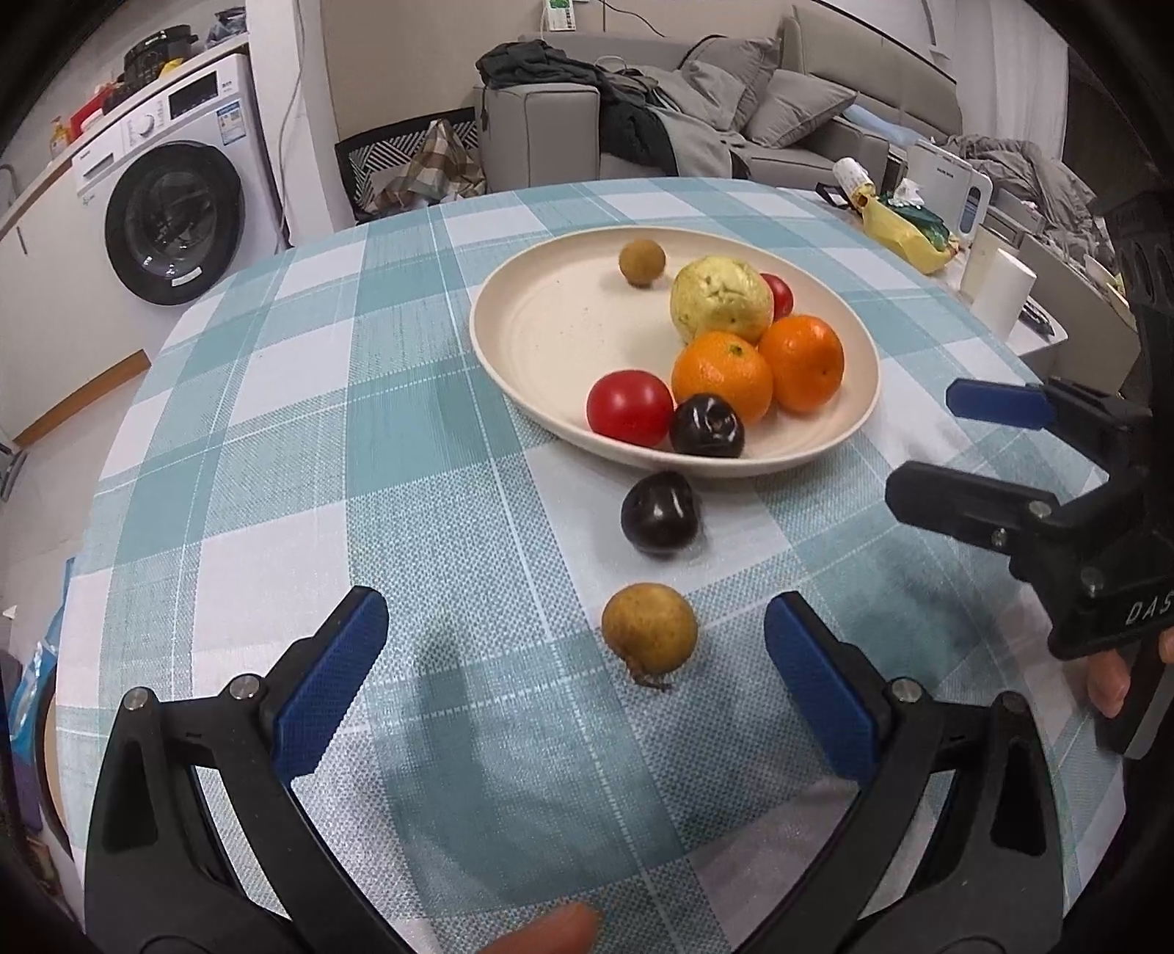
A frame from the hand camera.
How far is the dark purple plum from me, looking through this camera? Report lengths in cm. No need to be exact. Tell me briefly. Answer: 16 cm or so.
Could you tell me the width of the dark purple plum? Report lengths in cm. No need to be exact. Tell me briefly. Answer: About 3 cm.
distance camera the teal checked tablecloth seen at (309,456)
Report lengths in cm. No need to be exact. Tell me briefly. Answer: The camera is 21 cm from the teal checked tablecloth.
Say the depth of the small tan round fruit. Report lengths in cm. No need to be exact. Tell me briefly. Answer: I'd estimate 13 cm.
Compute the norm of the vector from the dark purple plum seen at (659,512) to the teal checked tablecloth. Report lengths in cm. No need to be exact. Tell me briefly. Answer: Just about 18 cm.
